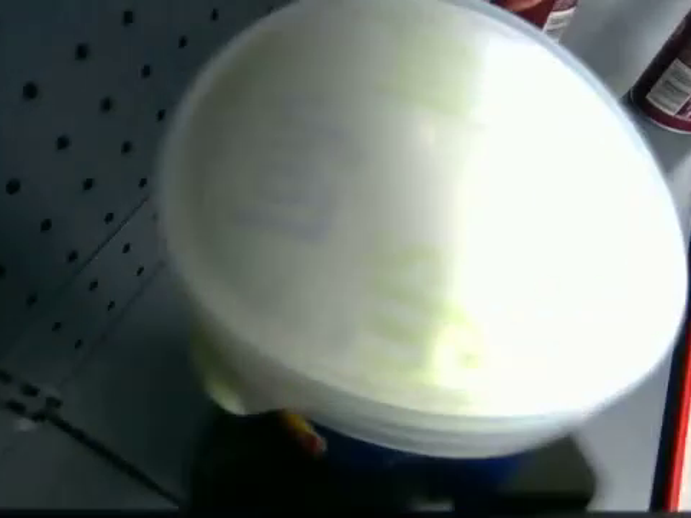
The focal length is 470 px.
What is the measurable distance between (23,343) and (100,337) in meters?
0.046

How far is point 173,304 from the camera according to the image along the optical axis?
267 mm

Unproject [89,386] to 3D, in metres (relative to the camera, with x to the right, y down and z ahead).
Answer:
(-0.133, 0.066, 0.238)

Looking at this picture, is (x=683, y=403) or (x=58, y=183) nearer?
(x=58, y=183)

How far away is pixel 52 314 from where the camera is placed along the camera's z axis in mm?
214

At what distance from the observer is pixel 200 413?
23.6 cm

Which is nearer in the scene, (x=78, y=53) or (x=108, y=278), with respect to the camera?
(x=78, y=53)

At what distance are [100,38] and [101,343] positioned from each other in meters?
0.153

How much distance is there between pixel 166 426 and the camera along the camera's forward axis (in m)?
0.231

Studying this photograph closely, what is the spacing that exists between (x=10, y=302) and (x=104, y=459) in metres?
0.087

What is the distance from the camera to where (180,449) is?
0.226 meters

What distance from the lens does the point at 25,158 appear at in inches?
6.81

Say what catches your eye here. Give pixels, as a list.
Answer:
- white lid [429, 230]

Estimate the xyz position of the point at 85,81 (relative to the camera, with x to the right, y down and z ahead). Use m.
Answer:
(-0.104, -0.071, 0.185)

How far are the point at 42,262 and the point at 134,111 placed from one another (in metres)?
0.079

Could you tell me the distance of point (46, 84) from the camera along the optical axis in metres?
0.170

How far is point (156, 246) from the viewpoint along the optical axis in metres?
0.268

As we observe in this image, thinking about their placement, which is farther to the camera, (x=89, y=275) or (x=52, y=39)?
(x=89, y=275)
